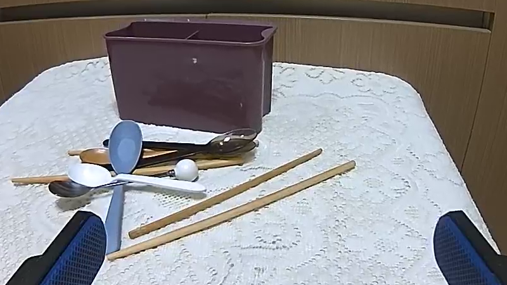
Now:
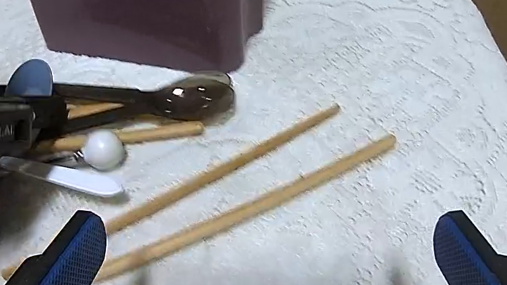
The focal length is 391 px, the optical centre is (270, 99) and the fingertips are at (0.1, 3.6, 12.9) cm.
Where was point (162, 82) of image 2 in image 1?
[211, 138]
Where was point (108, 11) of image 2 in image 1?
[169, 96]
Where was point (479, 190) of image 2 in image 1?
[406, 186]
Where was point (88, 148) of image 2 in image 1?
[178, 168]
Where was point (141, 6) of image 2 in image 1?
[198, 93]
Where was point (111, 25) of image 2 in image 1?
[171, 105]
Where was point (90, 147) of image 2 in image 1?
[179, 168]
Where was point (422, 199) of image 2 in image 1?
[371, 190]
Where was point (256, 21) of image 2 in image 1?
[267, 106]
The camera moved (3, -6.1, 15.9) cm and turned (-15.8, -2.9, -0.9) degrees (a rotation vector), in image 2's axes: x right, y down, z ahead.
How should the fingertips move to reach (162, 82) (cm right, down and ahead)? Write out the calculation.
Same point in image 1: (211, 138)
Lens distortion: small
Without the rotation = (211, 138) rotated by (15.8, 2.9, 0.9) degrees = (231, 29)
Disparity in x = 231 - 162 = 69 px
Pixels from centre = 231 - 270 = -39 px
Depth = (focal length · move right - pixels from centre · move ahead) / disparity = (391 · 3 - (-39) · 15.9) / 69 = (1173 - (-620.1)) / 69 = 1793.1 / 69 = 26.0 cm
Right of the camera ≈ -7.4 cm
Down from the camera ≈ -1.2 cm
From the fingertips = (right, down, depth) - fingertips = (-7.4, -1.2, 26.0) - (0.1, 3.6, 12.9) = (-7.5, -4.8, 13.1) cm
Between the fingers? no
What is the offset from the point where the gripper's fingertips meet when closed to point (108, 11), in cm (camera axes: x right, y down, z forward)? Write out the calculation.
Same point in image 1: (169, 96)
Lens distortion: too large to triangulate
Depth by eye ≈ 24.7 cm
Right of the camera ≈ -11.1 cm
Down from the camera ≈ -6.0 cm
From the fingertips = (right, down, depth) - fingertips = (-11.1, -6.0, 24.7) - (0.1, 3.6, 12.9) = (-11.2, -9.6, 11.8) cm
Between the fingers? no
